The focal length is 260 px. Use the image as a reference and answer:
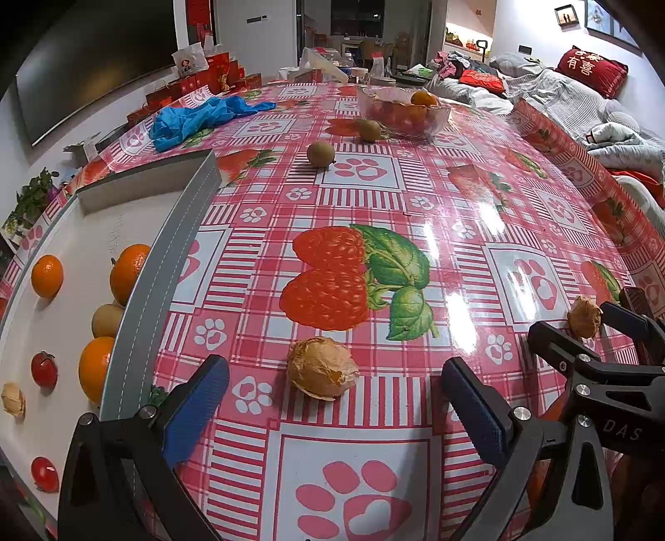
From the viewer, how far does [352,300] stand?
13.6 centimetres

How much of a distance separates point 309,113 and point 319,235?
0.920ft

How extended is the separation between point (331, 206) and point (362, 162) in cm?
8.0

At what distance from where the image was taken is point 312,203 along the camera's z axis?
0.609 feet

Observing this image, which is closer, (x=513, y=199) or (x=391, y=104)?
(x=513, y=199)

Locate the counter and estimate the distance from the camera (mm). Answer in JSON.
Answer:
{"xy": [457, 217], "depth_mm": 182}

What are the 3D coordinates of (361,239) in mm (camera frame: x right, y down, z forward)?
(17, -29, 163)

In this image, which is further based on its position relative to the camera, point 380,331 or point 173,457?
point 380,331

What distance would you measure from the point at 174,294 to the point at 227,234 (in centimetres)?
5.6

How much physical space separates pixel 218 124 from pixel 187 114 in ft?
0.307

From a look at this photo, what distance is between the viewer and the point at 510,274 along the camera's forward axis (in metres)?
0.149

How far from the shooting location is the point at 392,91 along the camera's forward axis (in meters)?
0.297

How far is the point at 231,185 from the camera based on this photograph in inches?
8.05

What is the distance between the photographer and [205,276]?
0.473 ft

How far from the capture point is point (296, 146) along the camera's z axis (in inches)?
9.79

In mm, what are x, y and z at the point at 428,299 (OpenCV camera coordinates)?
(52, 8, 137)

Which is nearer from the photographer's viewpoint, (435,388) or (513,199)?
(435,388)

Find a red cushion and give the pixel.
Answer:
[592, 69]

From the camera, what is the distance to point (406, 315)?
0.131 meters

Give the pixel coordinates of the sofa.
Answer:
(574, 100)
